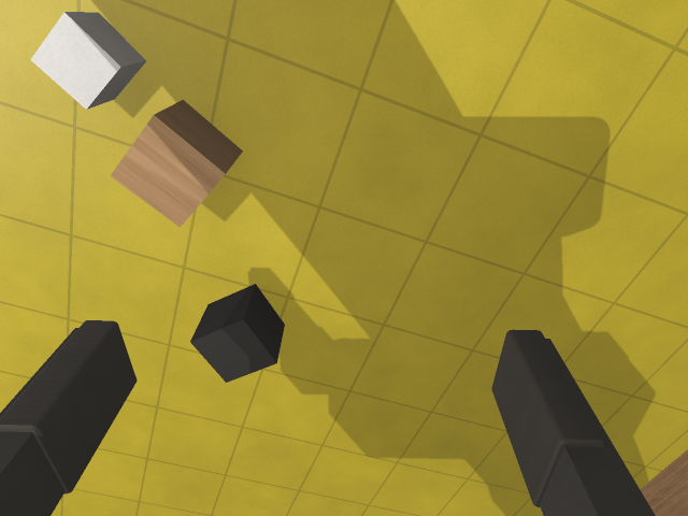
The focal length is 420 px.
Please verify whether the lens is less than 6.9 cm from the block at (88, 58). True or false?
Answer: False.
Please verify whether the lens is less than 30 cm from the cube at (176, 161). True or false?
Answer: True.
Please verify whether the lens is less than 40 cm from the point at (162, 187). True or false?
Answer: True.
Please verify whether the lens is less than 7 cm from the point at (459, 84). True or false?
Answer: False.
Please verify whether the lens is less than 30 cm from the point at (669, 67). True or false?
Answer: True.
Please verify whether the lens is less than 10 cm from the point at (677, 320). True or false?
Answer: False.
